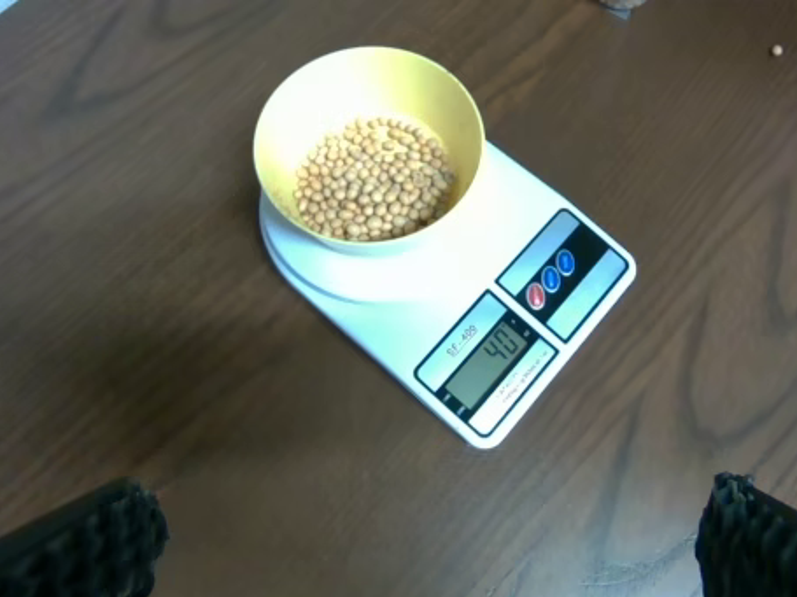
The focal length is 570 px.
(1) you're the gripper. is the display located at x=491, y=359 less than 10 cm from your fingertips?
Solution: no
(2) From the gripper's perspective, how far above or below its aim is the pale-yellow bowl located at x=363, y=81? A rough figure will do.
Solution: up by 5 cm
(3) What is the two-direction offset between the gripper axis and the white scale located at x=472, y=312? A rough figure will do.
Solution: right by 2 cm; down by 7 cm
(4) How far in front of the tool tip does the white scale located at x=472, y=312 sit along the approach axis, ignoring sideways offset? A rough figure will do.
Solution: 23 cm
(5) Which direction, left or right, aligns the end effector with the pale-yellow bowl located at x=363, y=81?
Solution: left
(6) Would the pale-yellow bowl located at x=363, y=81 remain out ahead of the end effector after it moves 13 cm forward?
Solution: yes
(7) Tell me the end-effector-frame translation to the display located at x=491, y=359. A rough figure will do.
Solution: right by 3 cm; down by 9 cm; forward by 21 cm
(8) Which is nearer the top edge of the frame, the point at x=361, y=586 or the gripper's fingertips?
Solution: the gripper's fingertips
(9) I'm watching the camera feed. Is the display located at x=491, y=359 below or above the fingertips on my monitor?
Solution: above
